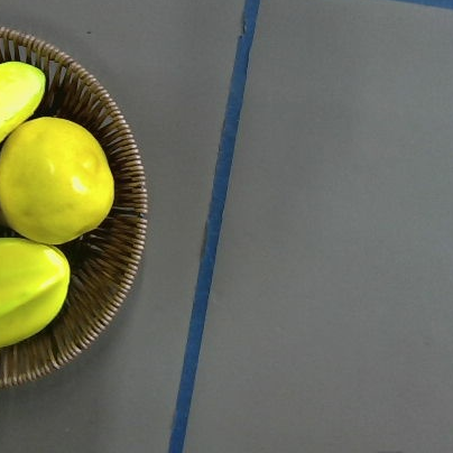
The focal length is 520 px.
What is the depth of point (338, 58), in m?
0.369
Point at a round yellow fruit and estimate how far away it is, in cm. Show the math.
Pixel: (54, 186)
Edge pixels: (32, 120), (71, 238)
Apparent size = √((71 − 32)² + (238 − 120)²) = 124 px
Physical size ≈ 7.1 cm
Depth = focal length × physical size ÷ apparent size = 520 × 7.1 ÷ 124 = 29.8 cm
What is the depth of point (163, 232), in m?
0.372
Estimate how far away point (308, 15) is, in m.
0.370
